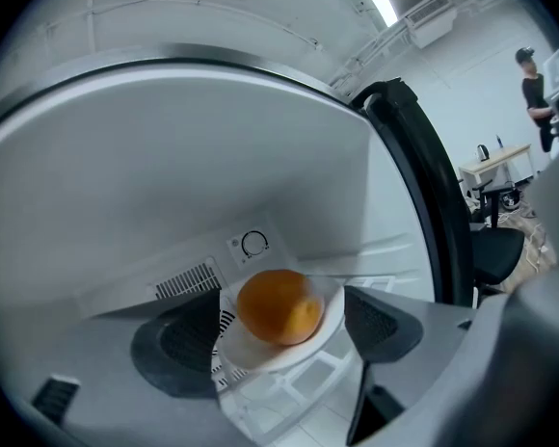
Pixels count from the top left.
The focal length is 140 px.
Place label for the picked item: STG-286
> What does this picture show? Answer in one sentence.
A gripper holds a round orange object inside a white, open compartment, while a room with a desk, a chair and a person can be seen on the right.
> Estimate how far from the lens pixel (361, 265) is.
16 centimeters.
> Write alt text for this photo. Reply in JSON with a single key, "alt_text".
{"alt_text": "A gripper's view of a round orange object held between its two fingers inside a white compartment, with a person standing in the room behind."}
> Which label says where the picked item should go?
The picked item should go to STG-286.
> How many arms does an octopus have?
An octopus has eight arms.
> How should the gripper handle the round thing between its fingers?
Hold it gently but steadily, so that it isn't squashed and doesn't slip out.
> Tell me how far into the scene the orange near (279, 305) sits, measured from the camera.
10 centimeters.
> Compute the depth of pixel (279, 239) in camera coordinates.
26 centimeters.
